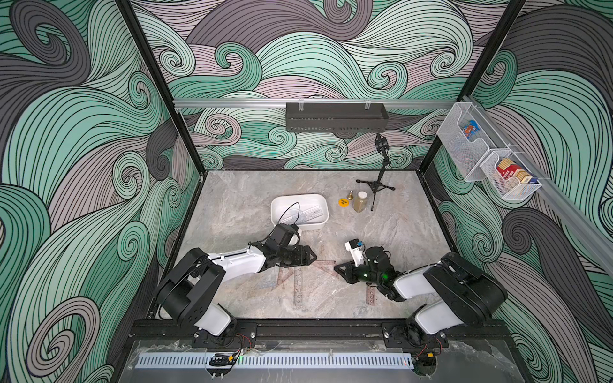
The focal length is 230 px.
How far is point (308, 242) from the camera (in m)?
0.971
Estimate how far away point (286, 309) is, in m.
0.804
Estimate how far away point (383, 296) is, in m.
0.828
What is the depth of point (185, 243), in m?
0.964
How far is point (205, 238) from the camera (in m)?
0.972
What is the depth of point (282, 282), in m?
0.862
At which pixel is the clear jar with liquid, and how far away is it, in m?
(360, 203), 1.007 m
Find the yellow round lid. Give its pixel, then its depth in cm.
(342, 202), 109.9 cm
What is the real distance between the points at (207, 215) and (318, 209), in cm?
50.7
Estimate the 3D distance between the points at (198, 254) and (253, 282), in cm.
43.3
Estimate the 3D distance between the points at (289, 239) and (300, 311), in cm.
26.9
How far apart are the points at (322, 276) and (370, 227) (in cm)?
30.8
